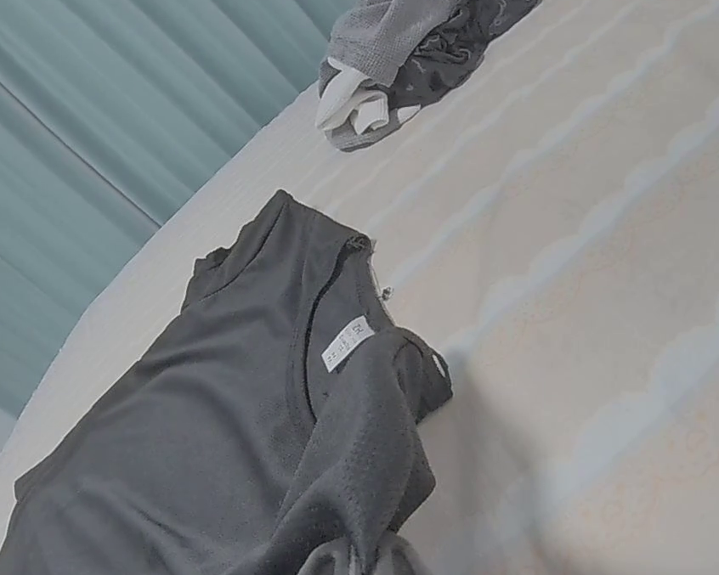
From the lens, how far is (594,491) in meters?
0.10

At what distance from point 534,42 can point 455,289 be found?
0.28m

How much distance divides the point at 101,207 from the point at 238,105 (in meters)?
0.74

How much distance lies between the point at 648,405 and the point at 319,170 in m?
0.45

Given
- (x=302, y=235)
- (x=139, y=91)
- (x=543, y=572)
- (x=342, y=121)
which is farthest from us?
(x=139, y=91)

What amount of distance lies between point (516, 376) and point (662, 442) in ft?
0.19

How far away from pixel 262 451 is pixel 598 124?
24.6 centimetres

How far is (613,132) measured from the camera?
202mm

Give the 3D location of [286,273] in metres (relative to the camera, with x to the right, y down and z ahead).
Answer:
(-0.056, -0.011, 0.340)

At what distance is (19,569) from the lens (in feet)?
1.02

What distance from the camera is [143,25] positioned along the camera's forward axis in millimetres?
1383

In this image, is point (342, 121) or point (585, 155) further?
point (342, 121)

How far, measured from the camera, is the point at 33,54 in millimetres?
1343

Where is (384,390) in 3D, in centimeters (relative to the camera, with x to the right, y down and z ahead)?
(0.7, 2.9, 12.3)

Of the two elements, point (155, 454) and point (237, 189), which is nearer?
point (155, 454)

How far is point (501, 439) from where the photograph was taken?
13.7 centimetres

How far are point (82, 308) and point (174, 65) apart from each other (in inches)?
48.35

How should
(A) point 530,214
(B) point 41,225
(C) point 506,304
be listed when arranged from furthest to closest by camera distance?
(B) point 41,225 → (A) point 530,214 → (C) point 506,304

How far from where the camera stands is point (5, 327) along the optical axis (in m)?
1.91

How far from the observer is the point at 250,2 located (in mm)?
1415

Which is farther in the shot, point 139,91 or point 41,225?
point 41,225

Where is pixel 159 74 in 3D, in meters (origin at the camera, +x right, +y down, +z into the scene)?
(-0.745, -0.807, 1.485)

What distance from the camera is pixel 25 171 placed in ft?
5.16
